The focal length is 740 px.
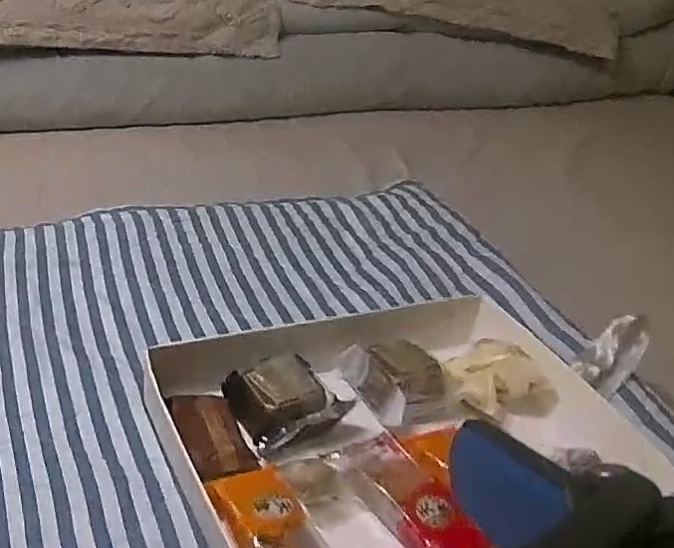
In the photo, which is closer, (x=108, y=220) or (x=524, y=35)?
(x=108, y=220)

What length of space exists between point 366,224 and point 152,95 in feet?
1.437

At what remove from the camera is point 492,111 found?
4.493 feet

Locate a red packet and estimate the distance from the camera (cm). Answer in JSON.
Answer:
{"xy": [441, 528], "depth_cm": 45.5}

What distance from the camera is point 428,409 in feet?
1.938

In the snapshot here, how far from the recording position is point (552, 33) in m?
1.356

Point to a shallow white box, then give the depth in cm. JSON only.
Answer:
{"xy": [312, 336], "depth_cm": 61.5}

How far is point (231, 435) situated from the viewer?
52.6 centimetres

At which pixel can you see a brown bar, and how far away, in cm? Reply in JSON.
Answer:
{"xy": [212, 428], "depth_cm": 52.9}

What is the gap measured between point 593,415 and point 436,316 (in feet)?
0.568

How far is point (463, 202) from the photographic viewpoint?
99.2cm

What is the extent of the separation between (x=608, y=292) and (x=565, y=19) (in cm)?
75.1

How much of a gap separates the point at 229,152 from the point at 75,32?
0.980 ft

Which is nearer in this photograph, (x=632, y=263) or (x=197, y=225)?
(x=197, y=225)

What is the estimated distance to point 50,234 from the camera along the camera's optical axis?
0.740 m

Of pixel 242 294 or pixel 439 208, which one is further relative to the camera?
pixel 439 208

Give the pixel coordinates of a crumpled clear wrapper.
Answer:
(620, 349)

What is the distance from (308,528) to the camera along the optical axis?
440 millimetres

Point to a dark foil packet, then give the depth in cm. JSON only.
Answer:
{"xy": [282, 394], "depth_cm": 54.3}

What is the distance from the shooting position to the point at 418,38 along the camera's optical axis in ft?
4.184

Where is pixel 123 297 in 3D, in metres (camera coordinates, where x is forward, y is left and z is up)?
(0.679, 0.200, -0.023)

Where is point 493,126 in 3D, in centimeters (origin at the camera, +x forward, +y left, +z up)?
(128.6, -28.3, 25.8)
